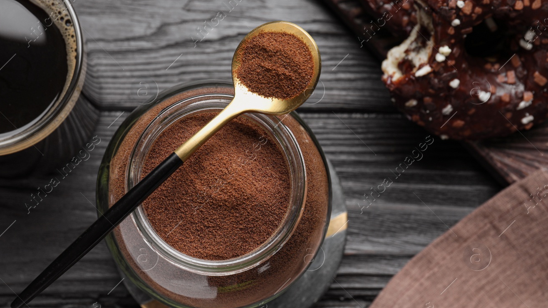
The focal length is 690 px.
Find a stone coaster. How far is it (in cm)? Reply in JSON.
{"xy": [276, 307], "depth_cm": 32.7}
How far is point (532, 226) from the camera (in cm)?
33.7
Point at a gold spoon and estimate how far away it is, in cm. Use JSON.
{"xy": [178, 157], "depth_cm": 23.8}
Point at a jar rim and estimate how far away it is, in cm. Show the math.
Location: (283, 145)
Endpoints: (156, 116), (277, 249)
Size in pixels = √((277 − 156)² + (249 − 116)²) = 180 px
Actual size ≈ 6.3 cm
Depth = focal length × actual size / size in pixels = 690 × 6.3 / 180 = 24.1 cm
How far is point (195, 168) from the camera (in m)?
0.248
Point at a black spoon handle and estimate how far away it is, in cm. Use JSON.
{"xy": [98, 229], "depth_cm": 24.7}
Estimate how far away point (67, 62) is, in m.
0.297
